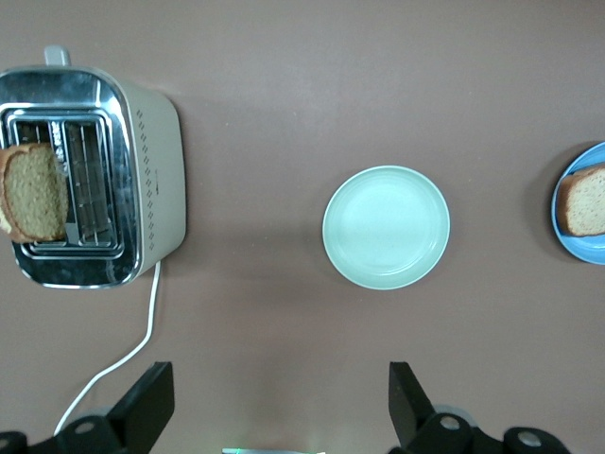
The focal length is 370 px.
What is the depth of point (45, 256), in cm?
42.3
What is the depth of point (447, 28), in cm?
53.1
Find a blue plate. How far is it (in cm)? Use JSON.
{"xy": [587, 248], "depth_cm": 58.3}
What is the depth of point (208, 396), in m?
0.67
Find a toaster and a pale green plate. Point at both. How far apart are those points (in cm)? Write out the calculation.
Toaster: at (112, 130), depth ~ 39.2 cm
Pale green plate: at (388, 217), depth ~ 58.8 cm
Offset in the image plane ~ 35.2 cm
Depth offset = 58.8 - 39.2 = 19.6 cm
Straight-line distance = sqrt(offset in the image plane**2 + depth offset**2) = sqrt(35.2**2 + 19.6**2) = 40.3 cm
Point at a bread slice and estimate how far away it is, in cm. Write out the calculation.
Position in the image: (32, 182)
Edge pixels: (34, 144), (34, 240)
Span in pixels = 240 - 144 = 96 px
Real span ~ 10.4 cm
Depth = focal length * real span / span in pixels = 370 * 10.4 / 96 = 40.1 cm
